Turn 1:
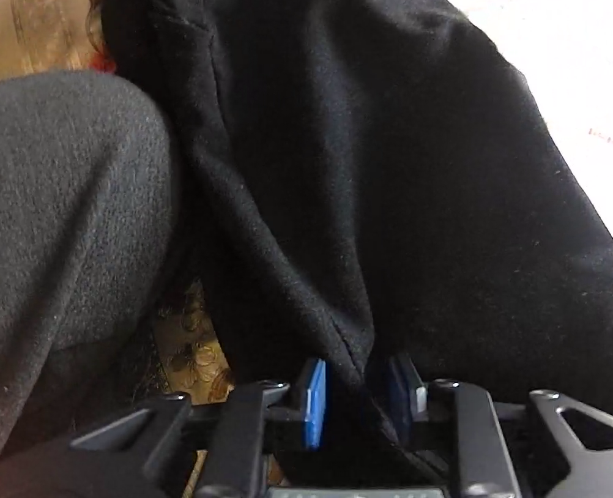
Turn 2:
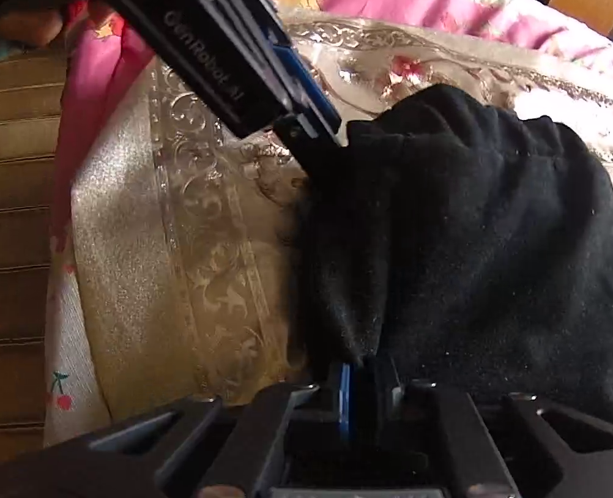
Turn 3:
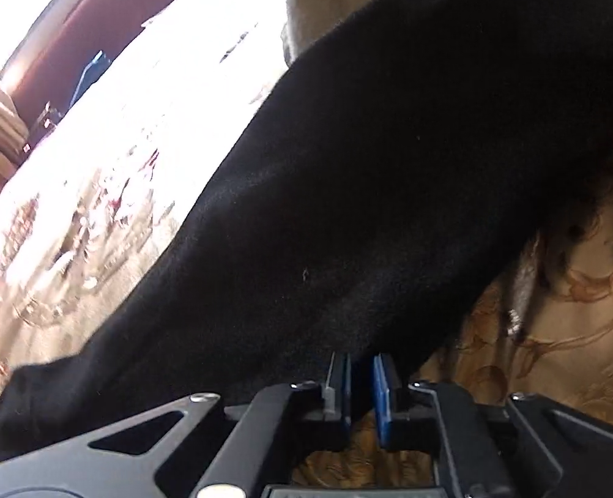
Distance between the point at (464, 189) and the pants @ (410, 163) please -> 2.3cm
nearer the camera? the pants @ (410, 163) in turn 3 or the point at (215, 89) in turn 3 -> The pants @ (410, 163) in turn 3
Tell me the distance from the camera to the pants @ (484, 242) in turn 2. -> 14.1cm
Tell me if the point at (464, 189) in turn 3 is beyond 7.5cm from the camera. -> Yes
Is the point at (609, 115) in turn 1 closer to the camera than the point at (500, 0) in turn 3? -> No
